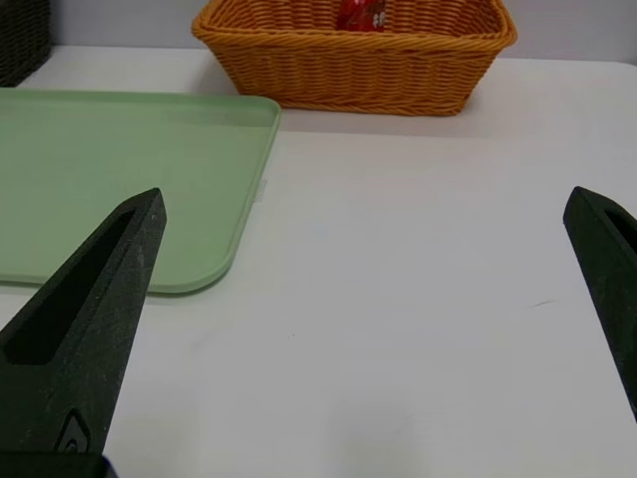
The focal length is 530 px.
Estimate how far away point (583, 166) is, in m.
0.443
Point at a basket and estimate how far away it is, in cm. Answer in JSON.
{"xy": [401, 71], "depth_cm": 47.3}
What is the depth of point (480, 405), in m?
0.269
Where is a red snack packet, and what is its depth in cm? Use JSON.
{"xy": [362, 10], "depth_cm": 53.3}
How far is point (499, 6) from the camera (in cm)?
50.8
